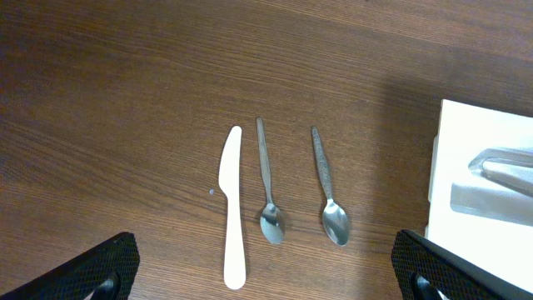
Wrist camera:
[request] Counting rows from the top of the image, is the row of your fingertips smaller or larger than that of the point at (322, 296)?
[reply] smaller
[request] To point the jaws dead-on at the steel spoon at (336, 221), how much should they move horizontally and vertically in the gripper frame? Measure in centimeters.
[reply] 7.6 centimeters to the right, 12.8 centimeters down
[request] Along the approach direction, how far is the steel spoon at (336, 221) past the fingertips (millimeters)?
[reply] 163 millimeters
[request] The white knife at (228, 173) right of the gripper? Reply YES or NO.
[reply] NO
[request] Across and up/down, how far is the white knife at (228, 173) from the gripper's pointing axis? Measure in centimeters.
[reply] 4.3 centimeters to the left, 8.5 centimeters down
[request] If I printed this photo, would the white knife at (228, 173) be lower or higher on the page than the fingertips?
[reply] higher
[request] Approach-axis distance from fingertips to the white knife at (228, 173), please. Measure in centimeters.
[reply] 19.1 centimeters
